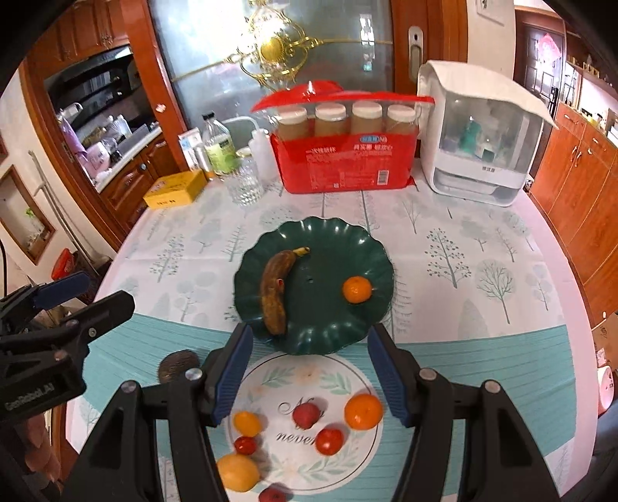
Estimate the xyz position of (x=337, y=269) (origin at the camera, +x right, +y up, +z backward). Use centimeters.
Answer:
(4.3, -0.6, -37.1)

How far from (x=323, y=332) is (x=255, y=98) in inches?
23.73

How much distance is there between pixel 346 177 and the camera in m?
0.460

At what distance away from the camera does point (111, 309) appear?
9.8 cm

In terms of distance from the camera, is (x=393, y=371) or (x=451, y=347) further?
(x=451, y=347)

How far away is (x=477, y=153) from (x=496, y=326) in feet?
1.101

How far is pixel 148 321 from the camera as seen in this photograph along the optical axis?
360 mm

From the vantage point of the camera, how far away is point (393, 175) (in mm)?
451

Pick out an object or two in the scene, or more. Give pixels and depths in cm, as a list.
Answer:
- dark green plate (328,239): 40.4 cm
- yellow box (176,189): 53.2 cm
- white printed plate (309,371): 29.0 cm
- small orange (356,289): 31.4 cm
- dark avocado (179,365): 25.7 cm
- white appliance (479,135): 32.9 cm

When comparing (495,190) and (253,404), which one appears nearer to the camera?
(253,404)

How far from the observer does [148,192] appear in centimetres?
56.2

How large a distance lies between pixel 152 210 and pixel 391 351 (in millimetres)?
740

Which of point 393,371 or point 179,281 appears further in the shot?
point 179,281

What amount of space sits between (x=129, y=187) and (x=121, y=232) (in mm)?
319

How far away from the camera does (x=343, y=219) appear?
40.7 cm

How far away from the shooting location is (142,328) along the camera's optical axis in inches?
13.84

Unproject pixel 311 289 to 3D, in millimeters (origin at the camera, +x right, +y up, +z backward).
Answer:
(2, -36, -354)

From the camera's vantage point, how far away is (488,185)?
1.302 ft
